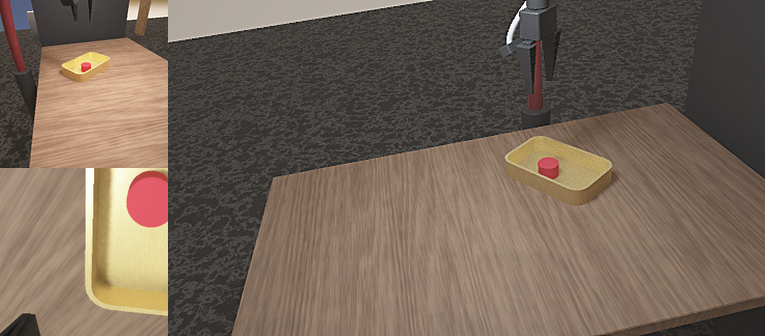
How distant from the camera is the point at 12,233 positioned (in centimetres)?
36.6

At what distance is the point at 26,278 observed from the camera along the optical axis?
0.394 meters

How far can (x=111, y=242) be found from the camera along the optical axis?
33.9cm

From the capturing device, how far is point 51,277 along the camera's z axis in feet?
1.262

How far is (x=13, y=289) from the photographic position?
0.407 m

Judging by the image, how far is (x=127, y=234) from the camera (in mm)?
330

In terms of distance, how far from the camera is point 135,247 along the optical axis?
335 millimetres

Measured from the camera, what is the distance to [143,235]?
32.5 centimetres

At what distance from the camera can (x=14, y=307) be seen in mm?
423
